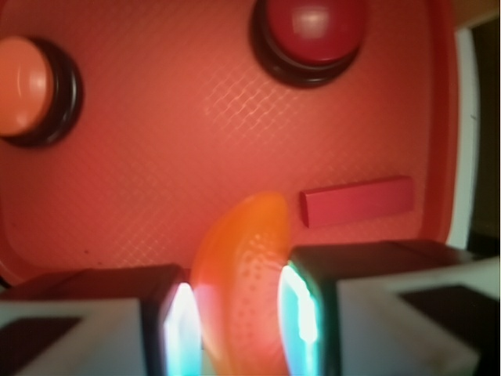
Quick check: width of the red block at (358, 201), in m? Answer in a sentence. To grasp the red block at (358, 201), the gripper must open about 0.030 metres.
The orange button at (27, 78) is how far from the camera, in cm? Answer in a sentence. In this image, the depth of the orange button at (27, 78) is roughly 16.4 centimetres.
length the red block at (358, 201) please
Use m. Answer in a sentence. Tip to tip, the red block at (358, 201) measures about 0.093 metres.
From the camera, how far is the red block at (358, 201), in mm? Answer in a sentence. The red block at (358, 201) sits 202 millimetres from the camera.
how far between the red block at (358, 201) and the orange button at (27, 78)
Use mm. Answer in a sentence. A straight line from the red block at (358, 201) to the orange button at (27, 78) would be 259 millimetres long.
